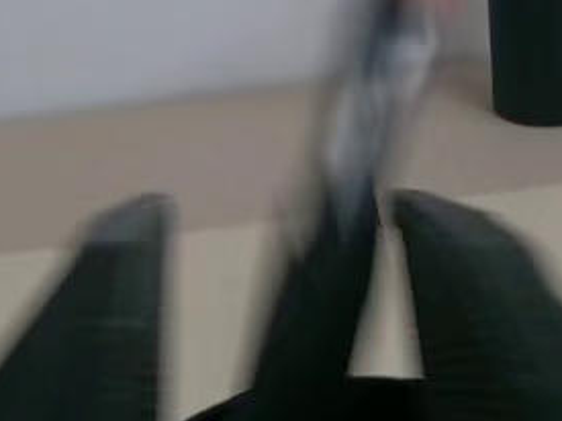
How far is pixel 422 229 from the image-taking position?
0.302 ft

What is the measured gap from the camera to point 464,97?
22.09 inches

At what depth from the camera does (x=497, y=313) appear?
0.07 m

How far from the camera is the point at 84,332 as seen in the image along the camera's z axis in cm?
7.1

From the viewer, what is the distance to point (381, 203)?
0.10m

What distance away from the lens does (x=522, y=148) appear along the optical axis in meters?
0.50

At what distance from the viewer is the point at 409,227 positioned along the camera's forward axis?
0.09m
